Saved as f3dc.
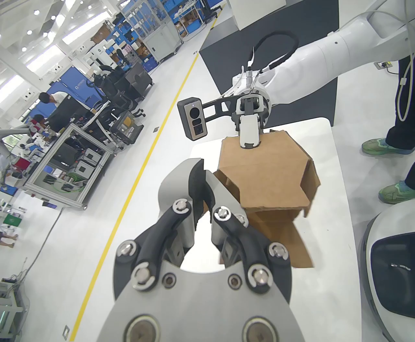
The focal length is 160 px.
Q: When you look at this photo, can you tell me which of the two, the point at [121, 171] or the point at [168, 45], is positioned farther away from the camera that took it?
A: The point at [168, 45]
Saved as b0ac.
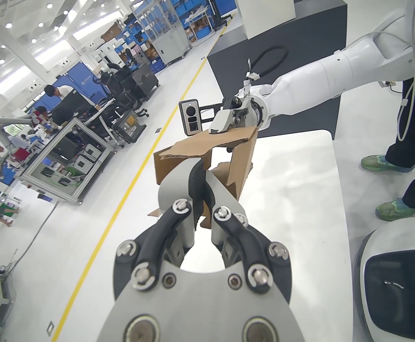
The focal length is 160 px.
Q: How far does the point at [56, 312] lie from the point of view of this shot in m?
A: Around 1.49m
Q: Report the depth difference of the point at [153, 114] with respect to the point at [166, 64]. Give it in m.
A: Around -2.11m
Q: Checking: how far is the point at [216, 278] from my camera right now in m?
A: Around 0.07m
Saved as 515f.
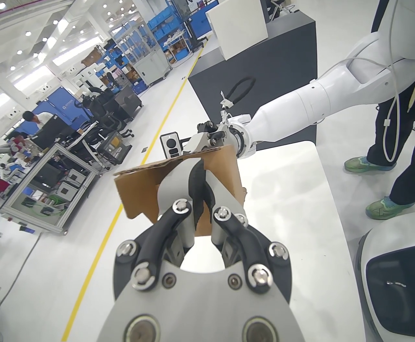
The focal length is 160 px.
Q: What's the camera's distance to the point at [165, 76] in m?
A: Around 5.56m
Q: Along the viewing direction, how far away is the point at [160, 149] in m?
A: Around 2.45m
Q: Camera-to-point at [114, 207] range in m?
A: Around 2.13m
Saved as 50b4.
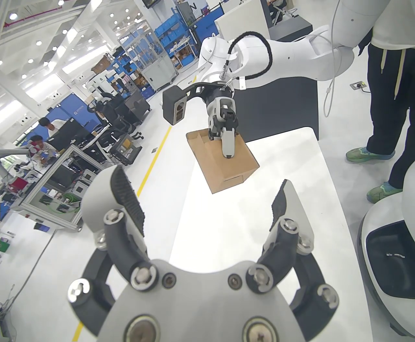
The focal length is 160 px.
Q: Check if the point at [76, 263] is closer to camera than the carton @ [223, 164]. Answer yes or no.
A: No
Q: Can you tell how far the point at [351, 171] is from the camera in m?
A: Around 1.08m
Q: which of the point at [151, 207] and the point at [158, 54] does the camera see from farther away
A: The point at [158, 54]
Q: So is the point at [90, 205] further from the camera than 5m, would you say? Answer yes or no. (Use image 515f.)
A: No
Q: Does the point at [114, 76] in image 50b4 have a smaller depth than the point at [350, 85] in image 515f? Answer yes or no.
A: No
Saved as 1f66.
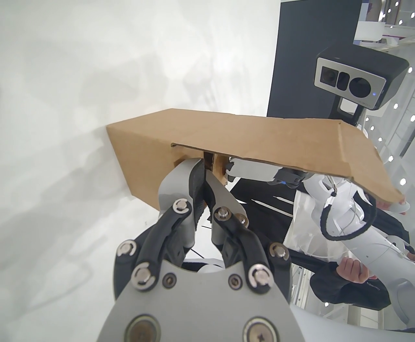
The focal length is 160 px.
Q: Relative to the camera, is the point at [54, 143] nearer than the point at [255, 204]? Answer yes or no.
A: Yes
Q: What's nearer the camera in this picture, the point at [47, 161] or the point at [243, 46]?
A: The point at [47, 161]
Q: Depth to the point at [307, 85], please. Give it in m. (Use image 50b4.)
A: Around 1.00m
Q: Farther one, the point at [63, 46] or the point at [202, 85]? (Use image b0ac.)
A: The point at [63, 46]
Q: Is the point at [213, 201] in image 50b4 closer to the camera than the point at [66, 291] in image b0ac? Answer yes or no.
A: Yes
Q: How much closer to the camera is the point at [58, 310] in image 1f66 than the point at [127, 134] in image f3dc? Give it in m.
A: 2.71m
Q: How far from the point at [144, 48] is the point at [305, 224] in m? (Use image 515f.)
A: Around 6.87m
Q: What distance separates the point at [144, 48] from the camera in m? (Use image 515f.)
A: Around 5.14m
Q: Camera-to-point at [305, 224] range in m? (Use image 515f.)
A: Around 0.42m
